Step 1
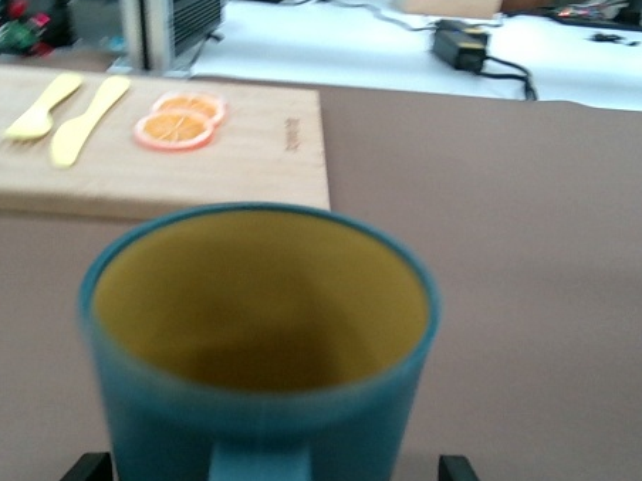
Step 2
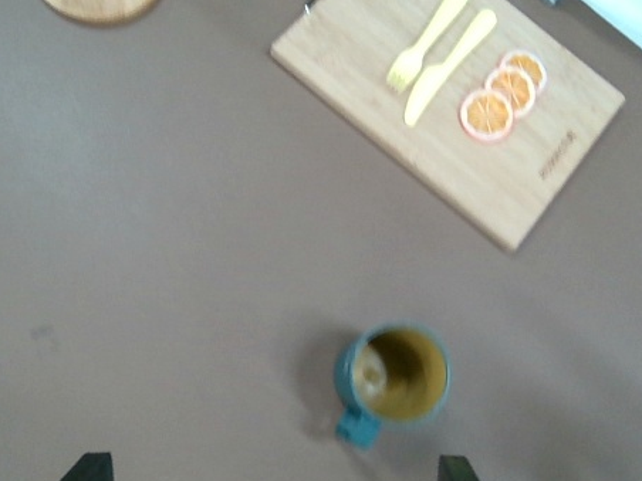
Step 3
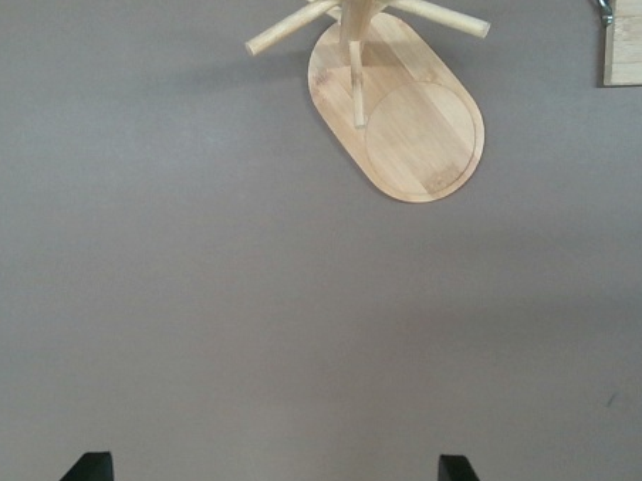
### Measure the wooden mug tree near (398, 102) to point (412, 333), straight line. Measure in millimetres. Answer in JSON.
{"result_mm": 259}

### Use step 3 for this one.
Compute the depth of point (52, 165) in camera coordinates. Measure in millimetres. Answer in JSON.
{"result_mm": 623}

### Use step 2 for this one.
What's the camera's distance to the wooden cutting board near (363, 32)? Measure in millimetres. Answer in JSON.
{"result_mm": 607}

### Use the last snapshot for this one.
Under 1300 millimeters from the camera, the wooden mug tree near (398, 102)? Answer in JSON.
{"result": true}

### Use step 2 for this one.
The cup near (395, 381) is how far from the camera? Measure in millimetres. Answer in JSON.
{"result_mm": 491}

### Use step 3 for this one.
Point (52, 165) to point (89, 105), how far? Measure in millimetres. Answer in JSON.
{"result_mm": 80}

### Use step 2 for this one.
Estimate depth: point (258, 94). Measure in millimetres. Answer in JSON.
{"result_mm": 585}

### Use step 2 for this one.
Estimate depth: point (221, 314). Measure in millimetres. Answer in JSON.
{"result_mm": 516}

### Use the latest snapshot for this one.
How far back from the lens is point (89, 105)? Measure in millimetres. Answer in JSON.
{"result_mm": 615}

